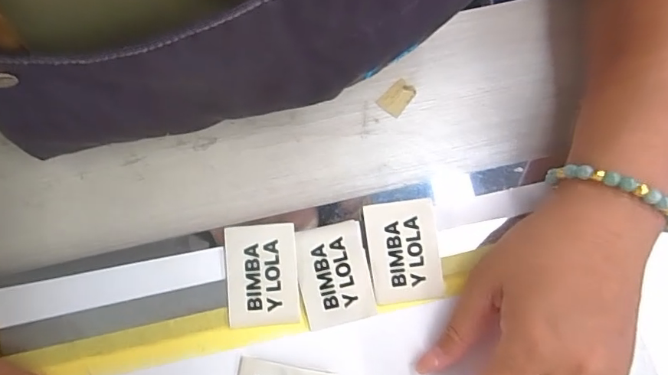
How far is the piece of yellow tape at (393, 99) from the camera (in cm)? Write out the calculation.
Edges: (408, 82), (384, 112)
True size ≈ 2.6 cm
Size in the image = √((408 − 384)² + (112 − 82)²) = 38 px
Focal length ≈ 470 px
Distance from the camera = focal length × true size ÷ size in the image = 470 × 2.6 ÷ 38 = 32.2 cm
